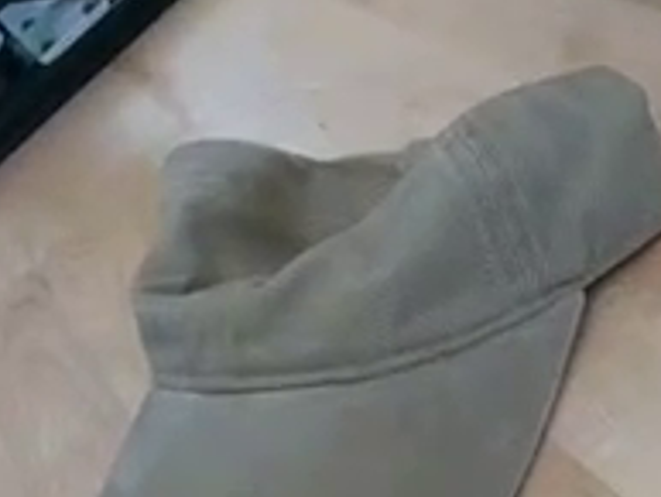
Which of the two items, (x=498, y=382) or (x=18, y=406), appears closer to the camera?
(x=498, y=382)

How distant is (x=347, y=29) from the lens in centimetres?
53.5

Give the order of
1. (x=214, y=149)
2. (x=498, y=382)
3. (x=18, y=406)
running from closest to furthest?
(x=498, y=382) → (x=214, y=149) → (x=18, y=406)

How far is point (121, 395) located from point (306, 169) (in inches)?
4.37

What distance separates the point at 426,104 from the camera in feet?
1.475

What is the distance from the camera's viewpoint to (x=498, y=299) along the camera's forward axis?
1.012 ft

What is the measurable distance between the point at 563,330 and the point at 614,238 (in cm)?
3.0

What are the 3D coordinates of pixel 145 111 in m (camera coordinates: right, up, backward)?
(-0.090, 0.068, -0.608)

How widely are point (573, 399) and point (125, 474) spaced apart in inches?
5.04

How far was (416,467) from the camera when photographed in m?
0.295

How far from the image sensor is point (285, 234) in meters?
0.394

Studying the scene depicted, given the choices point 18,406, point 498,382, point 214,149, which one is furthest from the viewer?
point 18,406

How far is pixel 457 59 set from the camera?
45.8 centimetres

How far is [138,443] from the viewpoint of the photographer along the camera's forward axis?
330mm

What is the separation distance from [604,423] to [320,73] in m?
0.271

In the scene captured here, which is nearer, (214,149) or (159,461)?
(159,461)

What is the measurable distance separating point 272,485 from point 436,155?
10.2 cm

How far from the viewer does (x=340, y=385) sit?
0.998ft

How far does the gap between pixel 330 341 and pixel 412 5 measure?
24.7cm

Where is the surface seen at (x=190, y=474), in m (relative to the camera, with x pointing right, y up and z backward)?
(-0.036, -0.061, -0.307)

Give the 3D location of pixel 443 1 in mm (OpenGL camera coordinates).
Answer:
(51, 106, -497)

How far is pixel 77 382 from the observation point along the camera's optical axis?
46.8cm
